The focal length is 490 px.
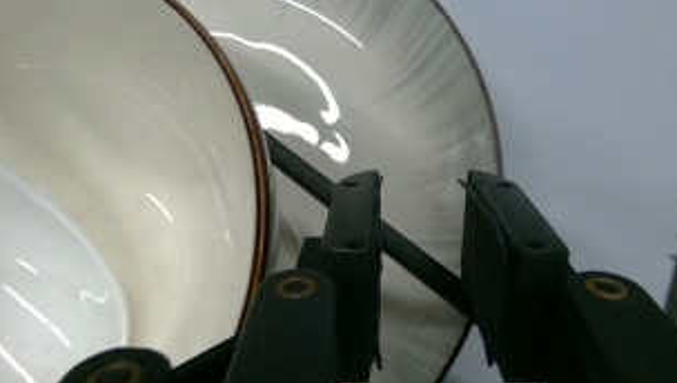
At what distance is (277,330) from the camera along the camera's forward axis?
63 mm

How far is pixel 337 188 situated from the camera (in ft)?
0.319

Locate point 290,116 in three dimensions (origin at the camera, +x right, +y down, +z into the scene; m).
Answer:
(-0.014, -0.023, 0.152)

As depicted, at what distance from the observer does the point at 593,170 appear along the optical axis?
15.5cm

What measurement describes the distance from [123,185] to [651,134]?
168mm

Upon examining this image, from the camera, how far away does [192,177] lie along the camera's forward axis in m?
0.128

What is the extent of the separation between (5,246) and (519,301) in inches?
4.40

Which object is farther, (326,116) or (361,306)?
(326,116)

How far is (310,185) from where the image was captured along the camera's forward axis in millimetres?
142

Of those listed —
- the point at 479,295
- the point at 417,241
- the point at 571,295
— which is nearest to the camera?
the point at 571,295

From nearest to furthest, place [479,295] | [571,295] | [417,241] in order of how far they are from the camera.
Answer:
[571,295] → [479,295] → [417,241]

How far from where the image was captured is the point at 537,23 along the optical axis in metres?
0.171

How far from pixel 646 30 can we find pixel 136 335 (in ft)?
0.640

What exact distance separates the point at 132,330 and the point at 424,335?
0.233 feet

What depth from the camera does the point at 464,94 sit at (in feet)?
0.438

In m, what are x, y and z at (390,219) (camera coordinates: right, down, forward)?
(0.016, 0.008, 0.143)

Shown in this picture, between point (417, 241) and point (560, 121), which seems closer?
point (417, 241)

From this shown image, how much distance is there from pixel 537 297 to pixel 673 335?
1.9cm

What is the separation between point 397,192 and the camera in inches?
5.68

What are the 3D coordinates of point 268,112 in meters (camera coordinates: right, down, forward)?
(-0.021, -0.025, 0.153)

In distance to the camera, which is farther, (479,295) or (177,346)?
(177,346)

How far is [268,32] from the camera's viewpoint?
0.159 metres
